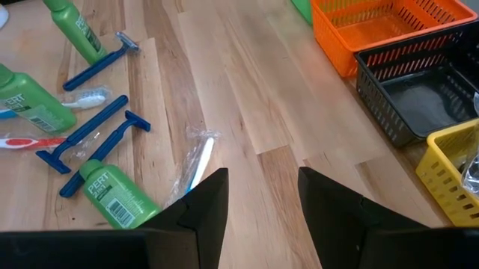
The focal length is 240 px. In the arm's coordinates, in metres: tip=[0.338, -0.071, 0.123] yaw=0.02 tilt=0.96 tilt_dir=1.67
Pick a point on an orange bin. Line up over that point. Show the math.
Orange bin: at (382, 27)
Going straight down, the gripper lands at: (272, 235)
Offset right in the image ≈ 0.176 m
Offset up in the image ≈ 0.275 m
Image right, in the arm's axes = (cos(yaw), sin(yaw)) = (cos(0.02), sin(0.02)) = (1.000, 0.020)
Image up, in the arm's axes = (-sin(yaw), cos(yaw)) = (-0.020, 1.000)
Move = offset right × image right + offset up × image up = 0.176 × (1.000, 0.020) + 0.275 × (-0.020, 1.000) = (0.170, 0.279) m
New position = tip + move = (0.338, -0.071) + (0.170, 0.279) = (0.508, 0.208) m
Distance to move = √(0.170² + 0.279²) = 0.327 m
Lined up before the move (within 0.02 m)? 0.327 ≥ 0.02, so no
